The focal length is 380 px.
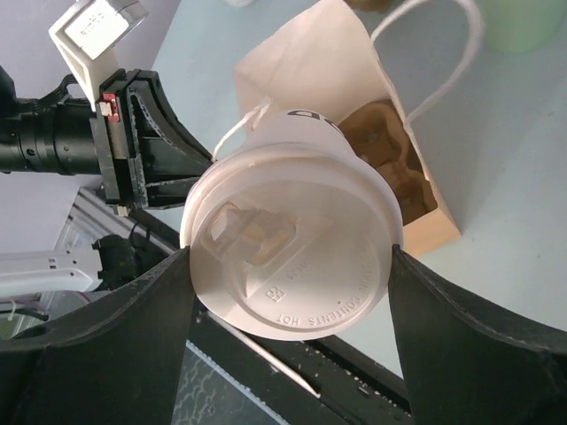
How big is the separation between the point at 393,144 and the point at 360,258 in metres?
0.410

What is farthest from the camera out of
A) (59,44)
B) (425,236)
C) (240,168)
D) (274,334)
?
(425,236)

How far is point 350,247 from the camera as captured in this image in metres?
0.139

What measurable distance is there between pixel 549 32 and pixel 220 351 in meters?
0.664

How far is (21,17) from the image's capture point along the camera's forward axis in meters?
0.666

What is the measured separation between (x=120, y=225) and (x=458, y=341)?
2.667 feet

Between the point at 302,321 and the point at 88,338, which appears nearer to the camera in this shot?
the point at 88,338

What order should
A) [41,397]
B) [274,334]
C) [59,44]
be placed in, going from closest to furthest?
[41,397]
[274,334]
[59,44]

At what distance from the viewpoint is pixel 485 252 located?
483 millimetres

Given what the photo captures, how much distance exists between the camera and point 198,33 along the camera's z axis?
777 millimetres

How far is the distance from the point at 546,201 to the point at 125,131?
18.81 inches

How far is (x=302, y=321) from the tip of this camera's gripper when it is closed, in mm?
28

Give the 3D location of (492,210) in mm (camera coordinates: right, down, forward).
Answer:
(272, -3, 486)

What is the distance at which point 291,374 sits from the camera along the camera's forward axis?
1.901 feet

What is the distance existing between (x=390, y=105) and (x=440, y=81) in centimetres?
9.8

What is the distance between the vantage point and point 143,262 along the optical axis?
693 mm

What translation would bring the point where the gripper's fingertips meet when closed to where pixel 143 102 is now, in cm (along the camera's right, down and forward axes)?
(-10.2, -9.5, 12.2)

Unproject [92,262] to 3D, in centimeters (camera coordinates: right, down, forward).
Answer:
(-28.8, 7.6, 58.4)

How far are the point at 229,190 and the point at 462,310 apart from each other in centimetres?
8.2

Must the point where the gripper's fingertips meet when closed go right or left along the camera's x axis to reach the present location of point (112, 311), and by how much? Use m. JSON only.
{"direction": "left", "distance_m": 0.042}

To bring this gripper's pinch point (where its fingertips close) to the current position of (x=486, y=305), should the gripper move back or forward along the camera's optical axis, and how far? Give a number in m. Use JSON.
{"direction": "back", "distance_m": 0.060}

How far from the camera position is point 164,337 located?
0.352 feet

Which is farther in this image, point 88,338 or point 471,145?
point 471,145

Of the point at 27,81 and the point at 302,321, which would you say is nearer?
the point at 302,321

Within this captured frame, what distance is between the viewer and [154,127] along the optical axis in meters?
0.281

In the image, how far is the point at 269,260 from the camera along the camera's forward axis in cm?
14.4

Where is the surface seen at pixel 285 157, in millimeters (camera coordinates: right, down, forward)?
(1, -19, 132)
